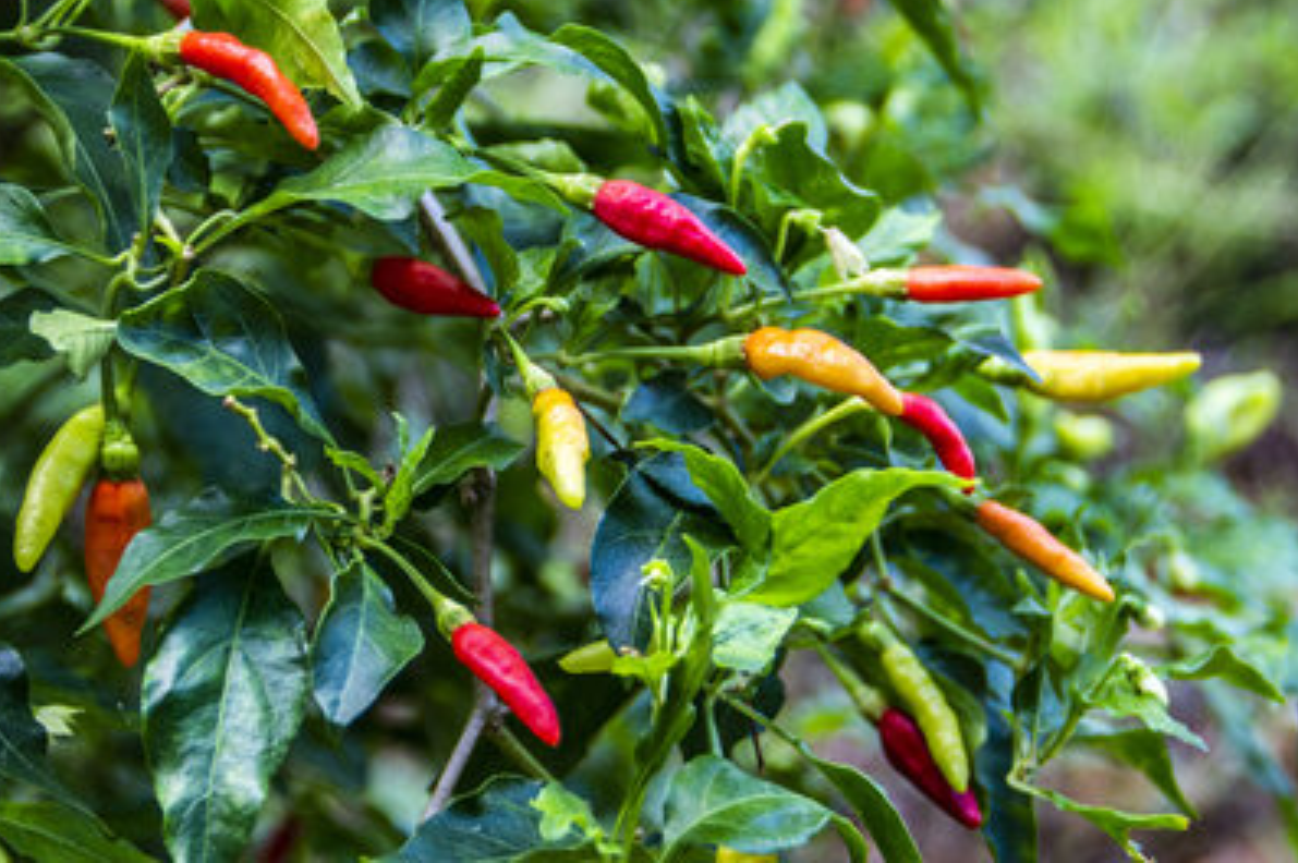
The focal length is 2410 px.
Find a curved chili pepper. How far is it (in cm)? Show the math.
Position in the image: (109, 550)
Edge pixels: (112, 482), (125, 665)
Size in pixels = √((125 - 112)² + (665 - 482)²) = 183 px
True size ≈ 4.1 cm
Depth = focal length · true size / size in pixels = 2410 · 4.1 / 183 = 54.0 cm
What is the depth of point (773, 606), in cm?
49.5
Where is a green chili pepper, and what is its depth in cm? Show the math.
Position in the image: (57, 482)
Edge pixels: (17, 567), (93, 406)
Size in pixels = √((93 - 17)² + (567 - 406)²) = 178 px
True size ≈ 3.9 cm
Depth = focal length · true size / size in pixels = 2410 · 3.9 / 178 = 52.8 cm
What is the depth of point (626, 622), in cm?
50.8
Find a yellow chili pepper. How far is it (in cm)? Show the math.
Position in the image: (1106, 374)
Edge pixels: (1041, 377), (1198, 367)
Size in pixels = √((1198 - 1041)² + (377 - 367)²) = 157 px
True size ≈ 3.7 cm
Depth = focal length · true size / size in pixels = 2410 · 3.7 / 157 = 56.8 cm
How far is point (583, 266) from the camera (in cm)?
55.7
